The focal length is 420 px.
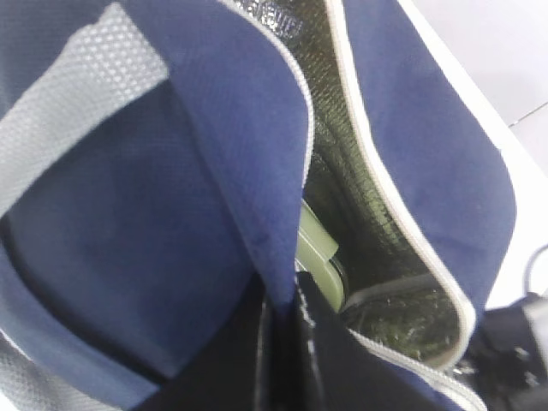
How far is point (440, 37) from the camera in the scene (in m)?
0.667

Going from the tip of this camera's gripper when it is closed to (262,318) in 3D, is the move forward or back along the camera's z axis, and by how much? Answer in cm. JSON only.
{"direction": "back", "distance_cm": 2.7}

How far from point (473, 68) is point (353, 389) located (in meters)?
0.713

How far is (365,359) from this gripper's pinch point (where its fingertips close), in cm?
4.3

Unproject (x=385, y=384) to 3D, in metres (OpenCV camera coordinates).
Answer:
(0.019, 0.033, 0.072)

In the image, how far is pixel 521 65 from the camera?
0.643m

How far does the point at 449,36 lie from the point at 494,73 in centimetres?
9.1

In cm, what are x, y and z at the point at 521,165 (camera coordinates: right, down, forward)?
(35.9, -3.8, 61.7)

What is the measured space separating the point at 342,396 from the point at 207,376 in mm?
24

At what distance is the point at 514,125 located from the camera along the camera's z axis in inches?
27.84

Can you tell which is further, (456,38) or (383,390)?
(456,38)

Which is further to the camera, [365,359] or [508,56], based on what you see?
[508,56]

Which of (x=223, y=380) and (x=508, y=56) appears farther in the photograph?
(x=508, y=56)

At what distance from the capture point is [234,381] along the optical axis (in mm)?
73

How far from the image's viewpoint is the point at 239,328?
3.60 inches

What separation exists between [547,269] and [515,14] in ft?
1.168

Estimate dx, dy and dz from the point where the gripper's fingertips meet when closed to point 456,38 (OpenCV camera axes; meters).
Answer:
(0.280, -0.269, 0.536)

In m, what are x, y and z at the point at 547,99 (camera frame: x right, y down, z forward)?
(0.426, -0.143, 0.663)

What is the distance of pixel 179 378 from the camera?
76 millimetres

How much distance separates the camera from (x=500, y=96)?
687 millimetres

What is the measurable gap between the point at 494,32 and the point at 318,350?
2.239 ft

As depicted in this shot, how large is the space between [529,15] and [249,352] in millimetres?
685

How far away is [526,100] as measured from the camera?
2.221 ft

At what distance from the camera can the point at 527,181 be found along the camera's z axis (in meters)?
0.604
